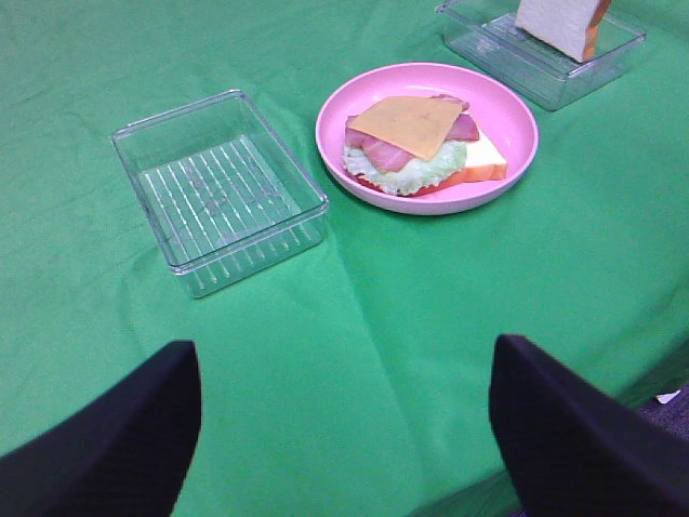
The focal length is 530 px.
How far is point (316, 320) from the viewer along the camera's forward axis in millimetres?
414

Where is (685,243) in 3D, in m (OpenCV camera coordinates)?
(0.284, -0.012, 0.450)

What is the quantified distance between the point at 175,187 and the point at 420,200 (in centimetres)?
23.5

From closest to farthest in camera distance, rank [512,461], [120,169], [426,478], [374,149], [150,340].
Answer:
[512,461] < [426,478] < [150,340] < [374,149] < [120,169]

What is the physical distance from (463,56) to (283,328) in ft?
1.36

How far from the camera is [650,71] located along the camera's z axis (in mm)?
601

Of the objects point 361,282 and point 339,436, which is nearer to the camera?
point 339,436

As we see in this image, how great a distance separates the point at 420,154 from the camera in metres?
0.47

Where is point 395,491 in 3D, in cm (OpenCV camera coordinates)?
(3.1, 14.3, 33.8)

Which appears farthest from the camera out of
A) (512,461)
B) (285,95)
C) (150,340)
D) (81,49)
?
(81,49)

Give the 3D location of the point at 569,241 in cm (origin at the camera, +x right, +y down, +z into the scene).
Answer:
(19.0, -1.4, 45.5)

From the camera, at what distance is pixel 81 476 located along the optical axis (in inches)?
2.76

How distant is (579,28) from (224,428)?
557 mm

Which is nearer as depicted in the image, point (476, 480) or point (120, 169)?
point (476, 480)

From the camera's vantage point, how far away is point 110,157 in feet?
1.78

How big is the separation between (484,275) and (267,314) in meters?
0.18

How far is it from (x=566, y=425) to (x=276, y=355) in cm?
32.4

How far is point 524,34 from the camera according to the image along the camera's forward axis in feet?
2.17

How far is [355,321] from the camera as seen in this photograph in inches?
16.24

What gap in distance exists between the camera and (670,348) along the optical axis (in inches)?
16.18

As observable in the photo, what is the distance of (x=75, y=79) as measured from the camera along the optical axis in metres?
0.63

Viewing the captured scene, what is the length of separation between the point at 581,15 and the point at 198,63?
447 mm

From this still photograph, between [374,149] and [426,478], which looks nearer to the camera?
[426,478]
